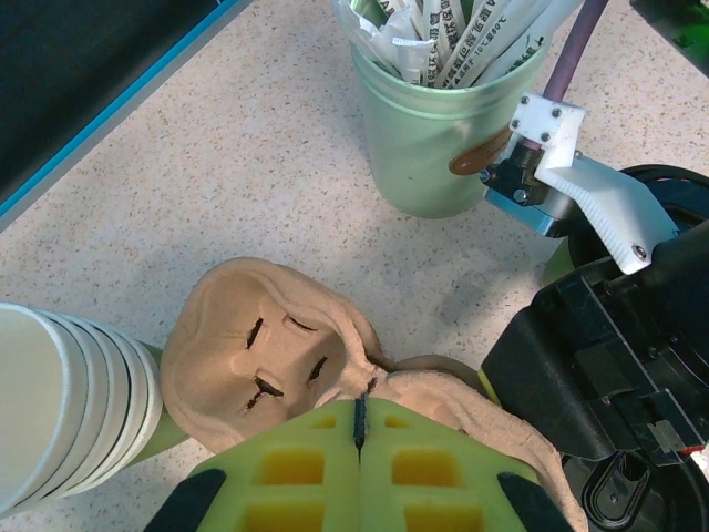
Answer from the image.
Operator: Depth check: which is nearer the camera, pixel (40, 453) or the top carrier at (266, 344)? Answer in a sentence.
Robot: Checking pixel (40, 453) against the top carrier at (266, 344), the one with less depth is pixel (40, 453).
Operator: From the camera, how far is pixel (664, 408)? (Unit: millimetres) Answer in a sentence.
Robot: Pixel (664, 408) has a depth from the camera of 130 mm.
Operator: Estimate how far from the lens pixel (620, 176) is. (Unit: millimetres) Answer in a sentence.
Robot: The distance from the camera to pixel (620, 176) is 174 mm.
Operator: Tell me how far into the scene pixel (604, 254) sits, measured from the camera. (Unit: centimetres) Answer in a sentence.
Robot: Relative to the camera, pixel (604, 254) sits at a depth of 22.3 cm.
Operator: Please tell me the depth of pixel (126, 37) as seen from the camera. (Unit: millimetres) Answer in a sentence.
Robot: Along the camera's viewing axis, pixel (126, 37) is 413 mm out.
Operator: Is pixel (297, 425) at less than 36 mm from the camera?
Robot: No.
